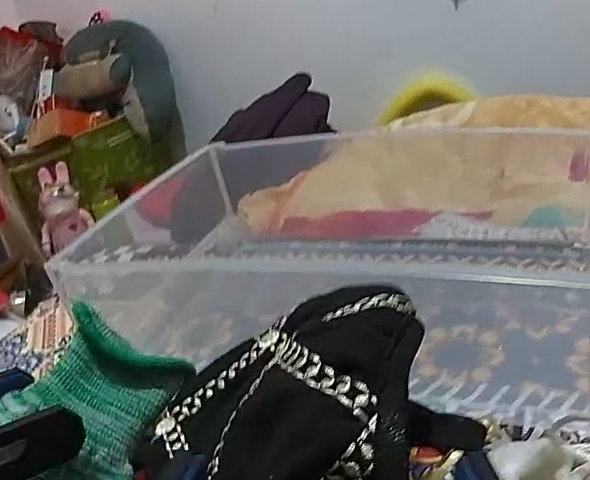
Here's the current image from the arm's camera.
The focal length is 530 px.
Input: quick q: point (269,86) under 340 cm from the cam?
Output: yes
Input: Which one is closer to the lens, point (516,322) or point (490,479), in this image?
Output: point (490,479)
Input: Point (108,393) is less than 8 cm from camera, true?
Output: no
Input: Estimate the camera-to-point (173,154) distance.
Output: approximately 196.6 cm
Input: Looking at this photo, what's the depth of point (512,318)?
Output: approximately 16.1 cm
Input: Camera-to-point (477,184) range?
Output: approximately 30.1 cm
